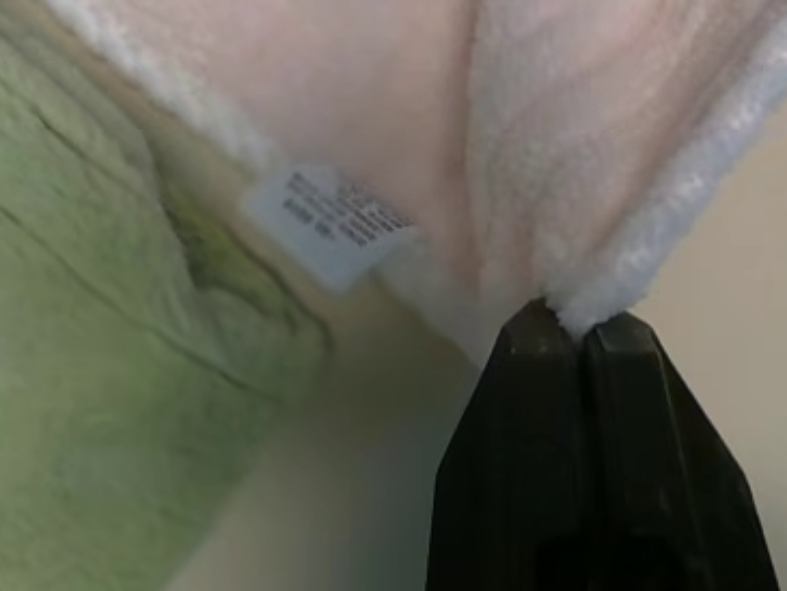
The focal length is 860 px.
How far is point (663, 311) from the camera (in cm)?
16.6
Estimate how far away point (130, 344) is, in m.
0.14
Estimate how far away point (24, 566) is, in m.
0.14
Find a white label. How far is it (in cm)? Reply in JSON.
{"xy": [324, 214], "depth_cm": 16.8}
